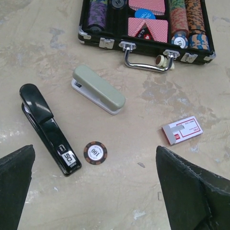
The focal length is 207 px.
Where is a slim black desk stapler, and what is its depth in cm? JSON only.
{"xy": [49, 128], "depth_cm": 30.0}
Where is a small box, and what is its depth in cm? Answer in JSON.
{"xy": [182, 130], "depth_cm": 38.1}
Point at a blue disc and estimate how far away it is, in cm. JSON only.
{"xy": [145, 14], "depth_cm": 47.1}
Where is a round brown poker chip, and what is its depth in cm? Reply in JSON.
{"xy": [95, 152], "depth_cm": 34.8}
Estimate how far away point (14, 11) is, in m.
0.441
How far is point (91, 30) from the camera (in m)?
0.406
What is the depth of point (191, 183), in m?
0.089
